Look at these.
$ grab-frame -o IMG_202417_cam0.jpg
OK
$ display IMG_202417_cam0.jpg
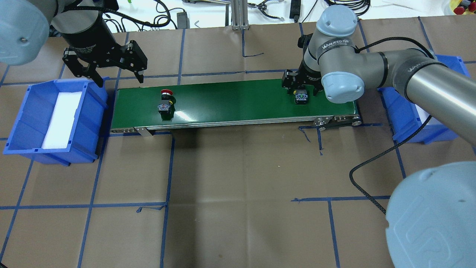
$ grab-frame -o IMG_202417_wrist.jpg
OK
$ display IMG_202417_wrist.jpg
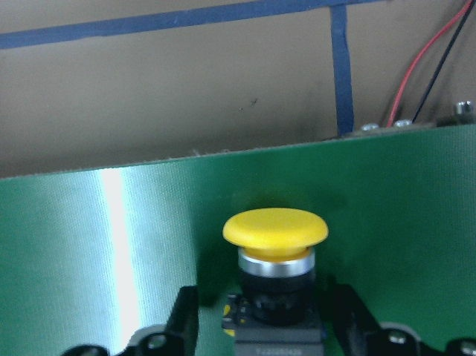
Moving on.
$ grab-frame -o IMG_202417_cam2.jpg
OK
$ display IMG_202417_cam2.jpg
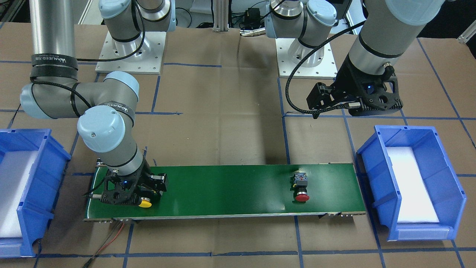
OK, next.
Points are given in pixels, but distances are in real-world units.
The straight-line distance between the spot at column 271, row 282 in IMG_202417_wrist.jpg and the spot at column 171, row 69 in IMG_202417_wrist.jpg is 15.5 centimeters.
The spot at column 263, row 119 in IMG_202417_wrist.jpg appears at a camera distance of 22.0 centimeters.
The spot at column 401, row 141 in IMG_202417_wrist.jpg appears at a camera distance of 14.5 centimeters.
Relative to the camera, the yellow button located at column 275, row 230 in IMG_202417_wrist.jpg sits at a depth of 12.6 centimeters.
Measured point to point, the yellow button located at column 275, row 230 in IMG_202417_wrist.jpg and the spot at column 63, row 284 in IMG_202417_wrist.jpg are 10.8 centimeters apart.
